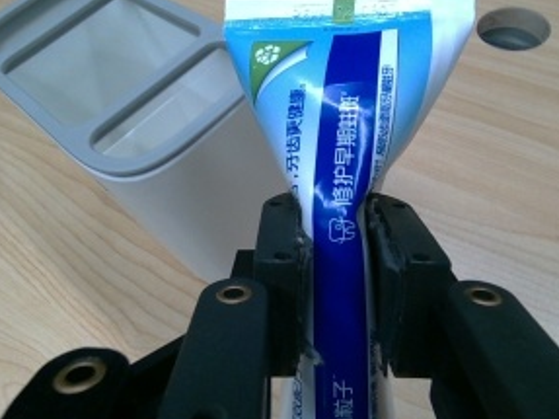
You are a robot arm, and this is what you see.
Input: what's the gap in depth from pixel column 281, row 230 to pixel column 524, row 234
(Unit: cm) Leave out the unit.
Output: 13.1
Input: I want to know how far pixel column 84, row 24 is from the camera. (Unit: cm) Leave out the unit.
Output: 21.0
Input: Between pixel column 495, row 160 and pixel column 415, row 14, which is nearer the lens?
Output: pixel column 415, row 14
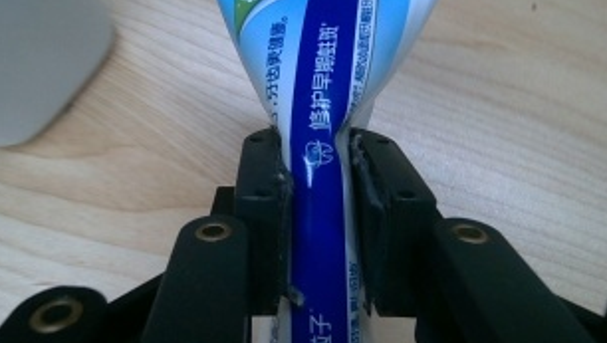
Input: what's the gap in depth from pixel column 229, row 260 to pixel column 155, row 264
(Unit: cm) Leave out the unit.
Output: 8.0
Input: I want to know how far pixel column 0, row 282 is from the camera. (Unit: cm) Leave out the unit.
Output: 14.2
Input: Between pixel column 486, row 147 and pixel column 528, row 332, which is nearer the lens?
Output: pixel column 528, row 332
